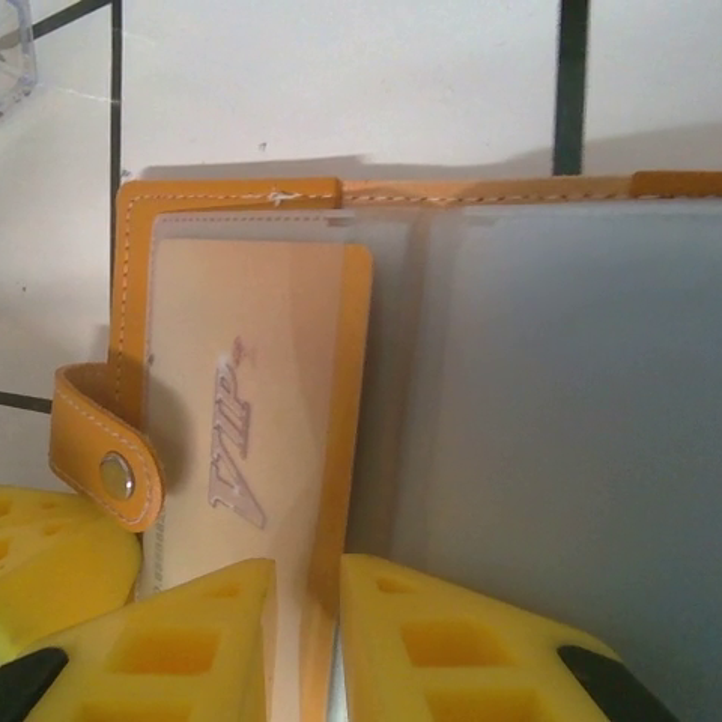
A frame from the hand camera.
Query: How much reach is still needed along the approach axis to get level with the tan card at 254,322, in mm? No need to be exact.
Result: 27
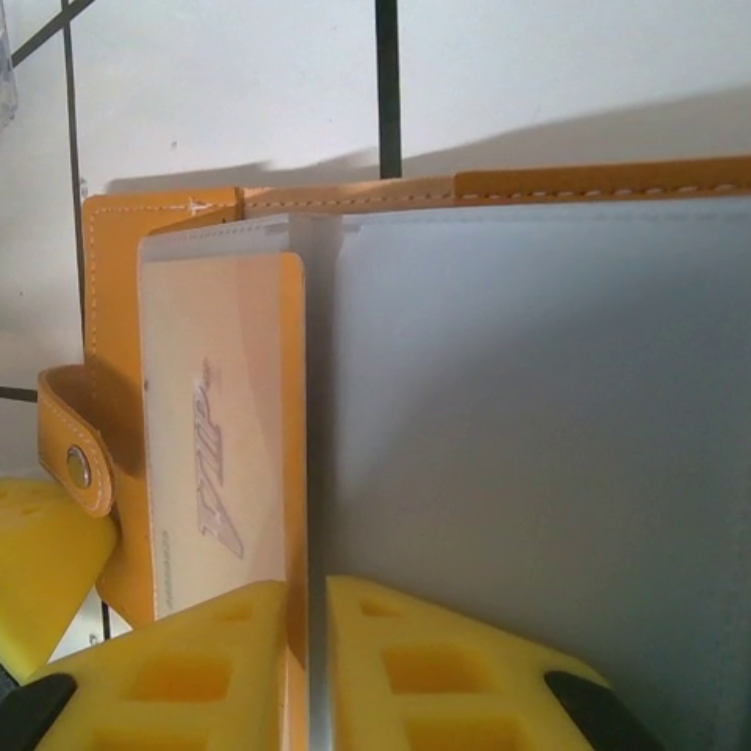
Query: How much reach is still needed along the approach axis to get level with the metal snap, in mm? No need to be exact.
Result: 49
